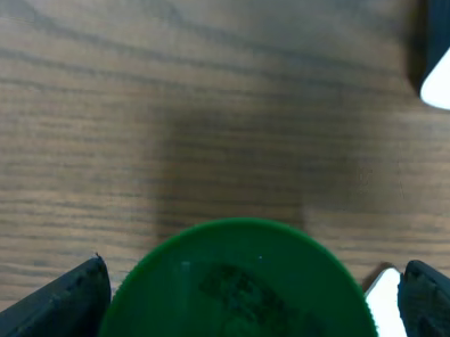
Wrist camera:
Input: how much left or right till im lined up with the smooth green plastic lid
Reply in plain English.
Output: Probably 0.2 cm to the left.
